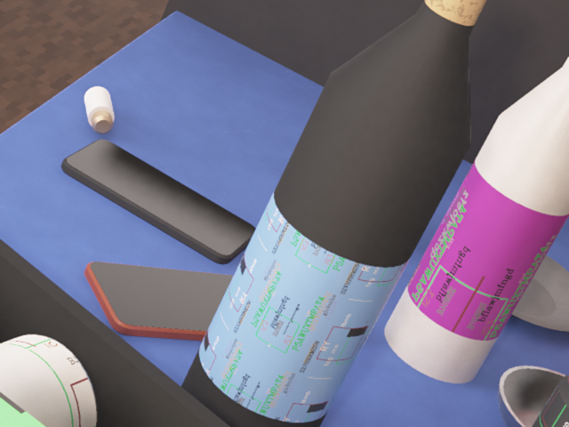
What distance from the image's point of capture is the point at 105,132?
3.944ft

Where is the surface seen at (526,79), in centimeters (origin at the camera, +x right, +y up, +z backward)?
(23.0, 12.7, -144.3)

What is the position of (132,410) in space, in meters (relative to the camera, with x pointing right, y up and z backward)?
(-0.082, -0.107, -0.823)

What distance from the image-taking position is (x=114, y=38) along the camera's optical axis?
2.995 metres

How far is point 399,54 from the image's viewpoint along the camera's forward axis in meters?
0.815

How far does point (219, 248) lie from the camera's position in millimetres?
1111

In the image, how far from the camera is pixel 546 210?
103.5 centimetres

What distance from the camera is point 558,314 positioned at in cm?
125.9

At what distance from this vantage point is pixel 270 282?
0.863 metres

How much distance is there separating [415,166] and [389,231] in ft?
0.139

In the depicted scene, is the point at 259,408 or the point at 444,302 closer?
the point at 259,408

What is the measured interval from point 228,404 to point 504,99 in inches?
25.59

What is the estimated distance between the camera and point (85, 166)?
113.3cm

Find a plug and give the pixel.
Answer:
[100, 109]

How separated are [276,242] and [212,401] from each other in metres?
0.111

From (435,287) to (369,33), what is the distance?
0.452 m

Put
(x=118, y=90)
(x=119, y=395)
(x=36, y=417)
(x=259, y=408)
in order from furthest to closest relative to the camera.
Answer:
1. (x=118, y=90)
2. (x=259, y=408)
3. (x=119, y=395)
4. (x=36, y=417)

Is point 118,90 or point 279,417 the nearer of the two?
point 279,417
